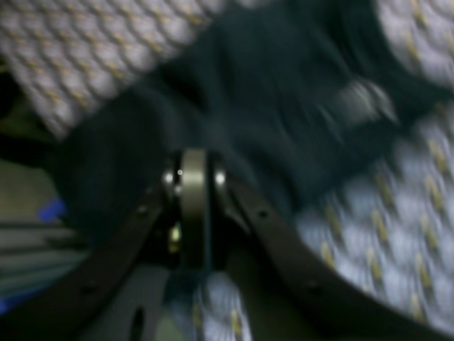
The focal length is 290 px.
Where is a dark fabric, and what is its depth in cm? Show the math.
Location: (242, 100)
Endpoints: (182, 55), (300, 208)
Size in pixels = √((300 - 182)² + (208 - 55)²) = 193 px
Actual size ≈ 15.1 cm
Distance from the camera = focal length × actual size / size in pixels = 290 × 15.1 / 193 = 22.7 cm
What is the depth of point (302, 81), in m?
0.21
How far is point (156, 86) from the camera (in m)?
0.23
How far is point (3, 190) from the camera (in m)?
1.04
